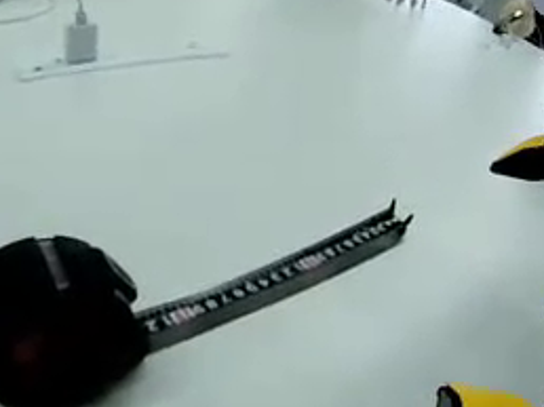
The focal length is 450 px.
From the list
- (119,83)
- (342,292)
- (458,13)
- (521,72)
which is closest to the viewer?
(342,292)

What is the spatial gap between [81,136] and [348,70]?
0.455 meters

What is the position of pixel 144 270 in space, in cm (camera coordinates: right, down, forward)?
(-8.6, 4.7, 29.4)

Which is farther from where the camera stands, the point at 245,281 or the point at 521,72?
the point at 521,72

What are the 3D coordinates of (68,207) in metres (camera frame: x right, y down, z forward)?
(-0.158, 0.004, 0.323)

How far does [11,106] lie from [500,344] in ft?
1.735

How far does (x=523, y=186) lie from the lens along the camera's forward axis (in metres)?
0.523

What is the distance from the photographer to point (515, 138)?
0.654 metres

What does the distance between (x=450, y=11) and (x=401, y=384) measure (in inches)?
70.14

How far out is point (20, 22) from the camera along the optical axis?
0.644m

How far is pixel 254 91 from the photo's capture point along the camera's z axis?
0.558 metres

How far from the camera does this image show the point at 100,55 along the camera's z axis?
0.567m

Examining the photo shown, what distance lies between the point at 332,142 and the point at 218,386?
0.319 metres

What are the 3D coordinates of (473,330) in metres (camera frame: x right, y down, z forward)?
(0.160, 0.097, 0.313)

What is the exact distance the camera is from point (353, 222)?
0.386 metres

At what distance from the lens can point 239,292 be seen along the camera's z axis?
0.283m

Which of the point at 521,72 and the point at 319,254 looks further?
the point at 521,72

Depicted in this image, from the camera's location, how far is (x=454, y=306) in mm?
329

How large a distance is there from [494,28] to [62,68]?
1.641 metres

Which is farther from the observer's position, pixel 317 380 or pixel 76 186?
pixel 76 186

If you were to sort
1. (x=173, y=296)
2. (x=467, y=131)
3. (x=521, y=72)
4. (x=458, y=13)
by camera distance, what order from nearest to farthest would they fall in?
(x=173, y=296) → (x=467, y=131) → (x=521, y=72) → (x=458, y=13)

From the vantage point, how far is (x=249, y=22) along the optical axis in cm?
81.7

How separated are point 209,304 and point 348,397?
10.5cm
